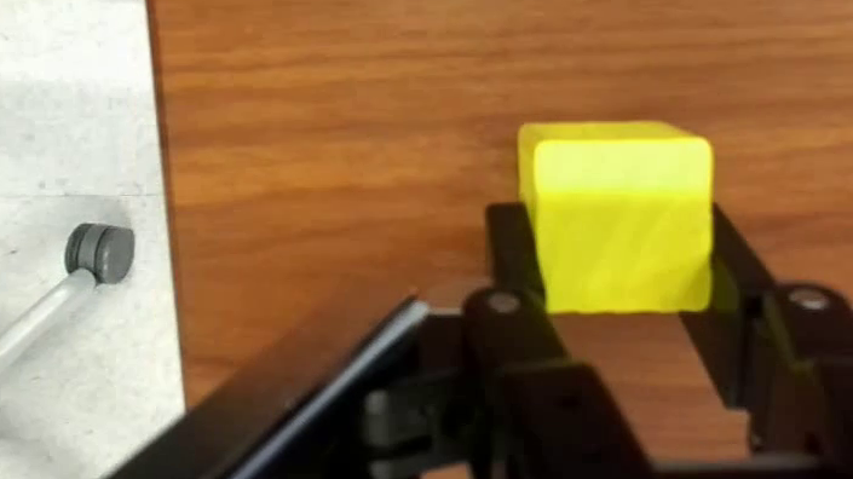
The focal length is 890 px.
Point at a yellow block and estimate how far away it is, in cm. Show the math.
Position in the image: (614, 177)
Edge pixels: (530, 217), (710, 217)
Size in the image = 710 − 530 = 180 px
Real size ≈ 3.1 cm
Depth = focal length × real size / size in the image = 890 × 3.1 / 180 = 15.3 cm
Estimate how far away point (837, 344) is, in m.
0.117
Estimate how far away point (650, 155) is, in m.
0.154
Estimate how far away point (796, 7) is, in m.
0.186
